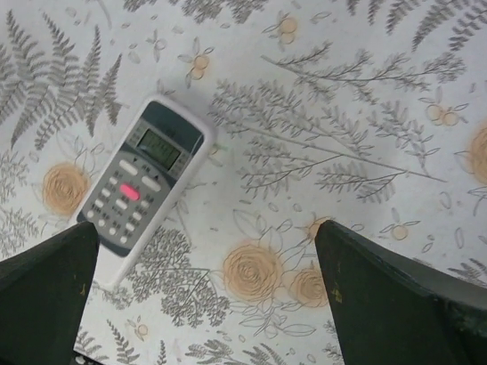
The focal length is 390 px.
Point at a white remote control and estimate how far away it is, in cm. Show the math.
Pixel: (161, 151)
Endpoints: (102, 172), (167, 212)
Span in pixels = sqrt((167 - 102)**2 + (212 - 172)**2) = 76 px
Physical span ~ 5.2 cm
Depth = focal length * physical span / span in pixels = 390 * 5.2 / 76 = 26.7 cm
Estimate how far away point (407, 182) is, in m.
0.239
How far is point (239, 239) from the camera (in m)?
0.262
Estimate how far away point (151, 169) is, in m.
0.253
